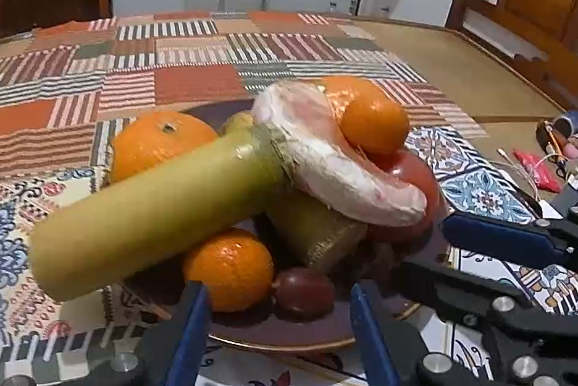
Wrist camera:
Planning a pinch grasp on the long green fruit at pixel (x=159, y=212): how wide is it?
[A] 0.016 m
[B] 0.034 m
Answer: B
